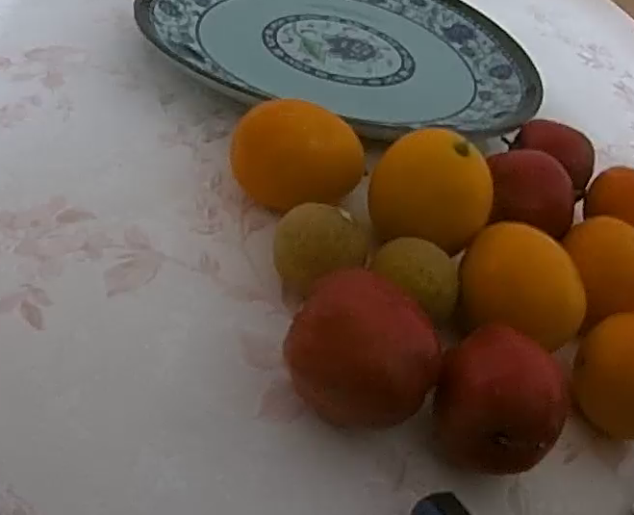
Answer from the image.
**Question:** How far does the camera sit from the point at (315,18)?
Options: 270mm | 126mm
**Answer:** 270mm

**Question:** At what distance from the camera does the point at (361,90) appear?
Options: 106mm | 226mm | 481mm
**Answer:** 226mm

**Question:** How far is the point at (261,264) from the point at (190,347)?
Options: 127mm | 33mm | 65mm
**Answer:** 33mm

